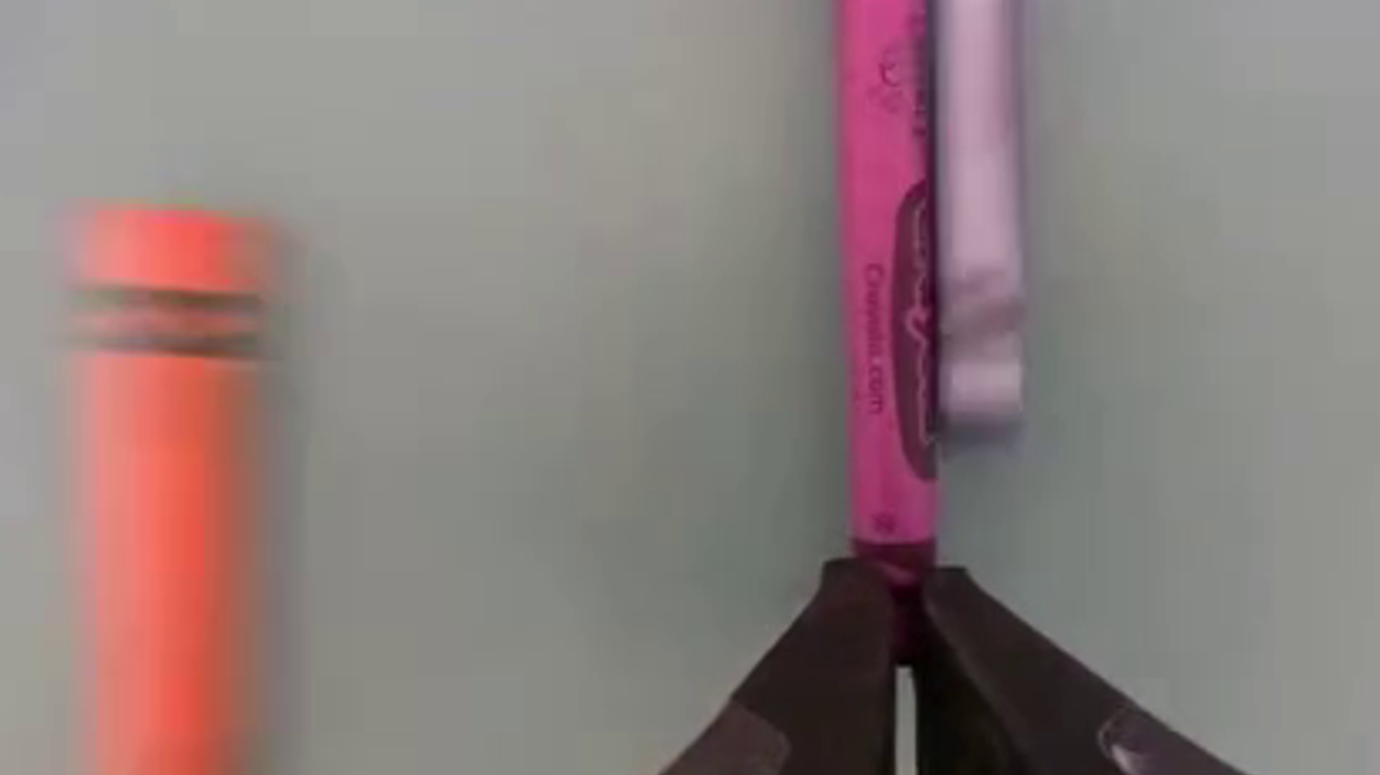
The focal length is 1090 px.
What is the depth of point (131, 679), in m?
0.104
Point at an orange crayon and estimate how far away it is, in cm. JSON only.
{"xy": [172, 258], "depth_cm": 9.5}
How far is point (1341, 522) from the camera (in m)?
0.103
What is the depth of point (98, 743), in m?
0.105
